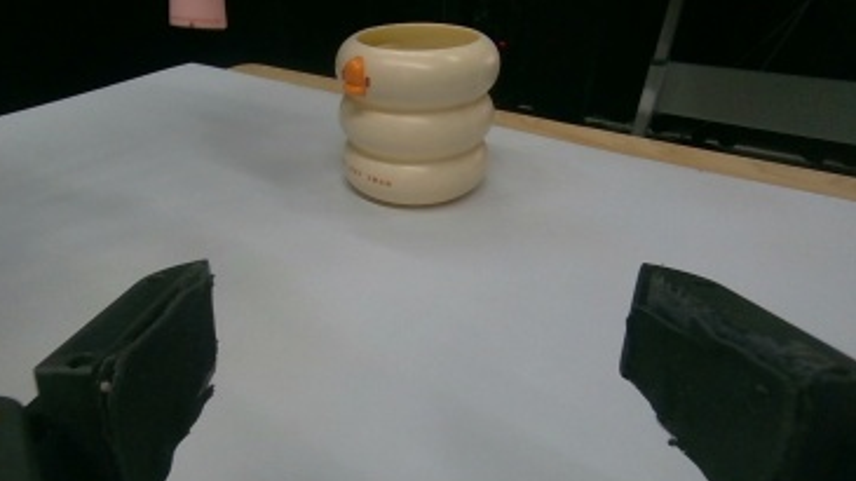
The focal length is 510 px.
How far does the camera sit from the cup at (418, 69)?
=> About 286 mm
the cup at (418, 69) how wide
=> About 97 mm
